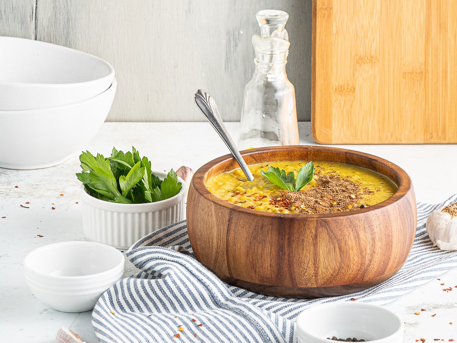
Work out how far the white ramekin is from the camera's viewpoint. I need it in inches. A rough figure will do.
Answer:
Approximately 34 inches.
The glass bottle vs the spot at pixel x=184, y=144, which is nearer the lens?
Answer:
The glass bottle.
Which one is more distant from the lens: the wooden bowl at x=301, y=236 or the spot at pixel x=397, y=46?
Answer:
The spot at pixel x=397, y=46.
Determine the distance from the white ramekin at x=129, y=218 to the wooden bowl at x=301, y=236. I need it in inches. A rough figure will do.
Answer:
Approximately 8 inches.
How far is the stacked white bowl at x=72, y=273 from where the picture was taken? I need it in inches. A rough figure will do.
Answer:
Approximately 31 inches.
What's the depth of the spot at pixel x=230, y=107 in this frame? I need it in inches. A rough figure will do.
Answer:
Approximately 50 inches.
